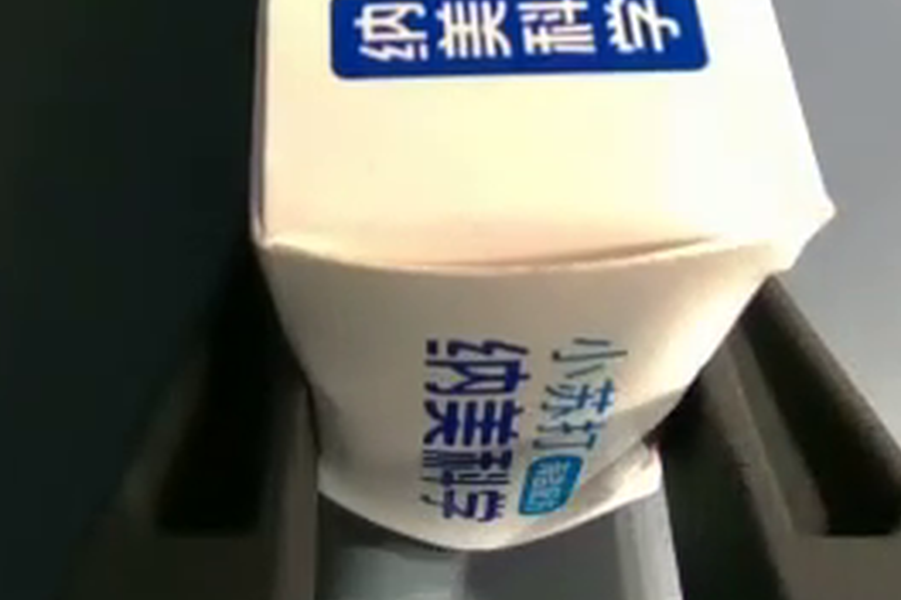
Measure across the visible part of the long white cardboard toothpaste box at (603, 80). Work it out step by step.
Actual size ≈ 3.8 cm
Endpoints: (261, 80), (790, 80)
Size in the image = 790 - 261 = 529 px
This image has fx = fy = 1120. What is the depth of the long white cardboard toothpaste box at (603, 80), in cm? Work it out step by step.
Depth = focal length * actual size / size in the image = 1120 * 3.8 / 529 = 8.0 cm
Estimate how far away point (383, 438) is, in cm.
9.8
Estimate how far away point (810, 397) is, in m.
0.090
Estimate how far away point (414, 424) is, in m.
0.095
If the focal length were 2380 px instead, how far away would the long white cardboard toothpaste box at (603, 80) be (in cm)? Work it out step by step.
Depth = focal length * actual size / size in the image = 2380 * 3.8 / 529 = 17.1 cm
